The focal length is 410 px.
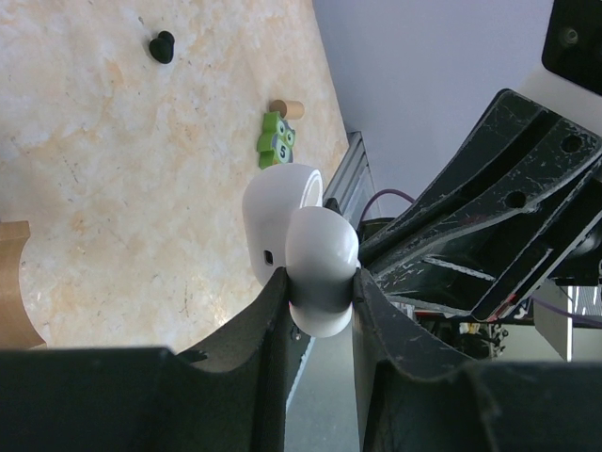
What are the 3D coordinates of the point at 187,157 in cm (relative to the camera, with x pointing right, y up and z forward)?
(-10.1, 6.1, 36.9)

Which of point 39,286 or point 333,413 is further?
point 333,413

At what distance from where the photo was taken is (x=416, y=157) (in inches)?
31.37

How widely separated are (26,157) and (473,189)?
0.820ft

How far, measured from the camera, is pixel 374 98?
0.747m

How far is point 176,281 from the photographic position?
35.3 cm

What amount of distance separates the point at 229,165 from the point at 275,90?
146mm

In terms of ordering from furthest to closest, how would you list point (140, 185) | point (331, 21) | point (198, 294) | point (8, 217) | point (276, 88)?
1. point (331, 21)
2. point (276, 88)
3. point (198, 294)
4. point (140, 185)
5. point (8, 217)

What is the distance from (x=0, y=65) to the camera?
0.236 meters

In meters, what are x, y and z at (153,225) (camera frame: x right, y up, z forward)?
(-0.117, 0.000, 0.332)

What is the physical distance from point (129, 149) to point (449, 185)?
240 mm

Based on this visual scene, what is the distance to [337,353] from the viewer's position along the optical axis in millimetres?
657

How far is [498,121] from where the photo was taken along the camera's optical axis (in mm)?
187

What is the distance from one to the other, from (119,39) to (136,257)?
16.4 cm

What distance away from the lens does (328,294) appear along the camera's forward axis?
5.08 inches

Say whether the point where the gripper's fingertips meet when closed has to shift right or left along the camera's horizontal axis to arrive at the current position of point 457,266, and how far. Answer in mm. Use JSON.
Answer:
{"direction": "right", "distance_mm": 63}

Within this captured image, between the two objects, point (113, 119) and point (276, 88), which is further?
point (276, 88)

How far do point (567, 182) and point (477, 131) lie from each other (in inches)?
1.82

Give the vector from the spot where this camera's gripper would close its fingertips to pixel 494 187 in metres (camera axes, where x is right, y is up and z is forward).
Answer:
(0.077, 0.036, 0.025)

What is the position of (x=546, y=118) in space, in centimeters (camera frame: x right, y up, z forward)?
(11.3, 5.0, 18.0)

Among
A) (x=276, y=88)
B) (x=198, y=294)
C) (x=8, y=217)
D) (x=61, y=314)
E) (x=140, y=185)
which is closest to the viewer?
(x=8, y=217)

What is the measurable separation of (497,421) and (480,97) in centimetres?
74.4

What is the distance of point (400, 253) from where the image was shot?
0.538 ft

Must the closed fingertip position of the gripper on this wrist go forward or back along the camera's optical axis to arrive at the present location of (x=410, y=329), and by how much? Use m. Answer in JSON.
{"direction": "back", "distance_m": 0.060}

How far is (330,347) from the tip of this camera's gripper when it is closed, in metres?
0.513

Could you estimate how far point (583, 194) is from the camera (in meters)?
0.182
